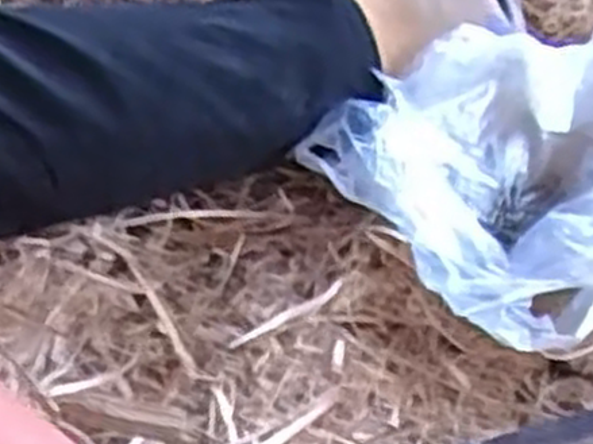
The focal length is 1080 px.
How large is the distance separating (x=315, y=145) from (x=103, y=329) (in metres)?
0.182

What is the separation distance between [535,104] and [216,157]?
0.745ft

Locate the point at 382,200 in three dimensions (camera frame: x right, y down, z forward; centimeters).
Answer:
(5.5, -1.4, 68.9)

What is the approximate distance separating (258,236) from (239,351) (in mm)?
91

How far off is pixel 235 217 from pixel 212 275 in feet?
0.141

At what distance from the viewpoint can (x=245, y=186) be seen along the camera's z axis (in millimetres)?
778

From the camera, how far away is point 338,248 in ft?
2.414

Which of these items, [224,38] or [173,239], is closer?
[224,38]

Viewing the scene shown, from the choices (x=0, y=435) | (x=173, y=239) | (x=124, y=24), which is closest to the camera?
(x=0, y=435)

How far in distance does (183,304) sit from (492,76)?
26.2 centimetres

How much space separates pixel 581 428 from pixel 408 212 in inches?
9.27

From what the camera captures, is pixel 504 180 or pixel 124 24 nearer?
pixel 124 24

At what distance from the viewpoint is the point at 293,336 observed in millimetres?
688

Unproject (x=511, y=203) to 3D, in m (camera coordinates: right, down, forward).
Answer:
(0.153, -0.014, 0.762)

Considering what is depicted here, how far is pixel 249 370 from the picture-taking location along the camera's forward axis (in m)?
0.680

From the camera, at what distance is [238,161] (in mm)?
703

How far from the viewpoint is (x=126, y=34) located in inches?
25.59

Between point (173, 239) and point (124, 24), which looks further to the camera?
point (173, 239)

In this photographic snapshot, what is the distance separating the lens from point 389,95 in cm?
69.6

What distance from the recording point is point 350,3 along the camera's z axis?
730mm

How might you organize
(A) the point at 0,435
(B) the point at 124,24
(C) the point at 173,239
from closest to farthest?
(A) the point at 0,435 < (B) the point at 124,24 < (C) the point at 173,239

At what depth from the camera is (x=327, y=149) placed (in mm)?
711

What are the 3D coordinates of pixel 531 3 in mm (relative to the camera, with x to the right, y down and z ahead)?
(184, -171, 843)
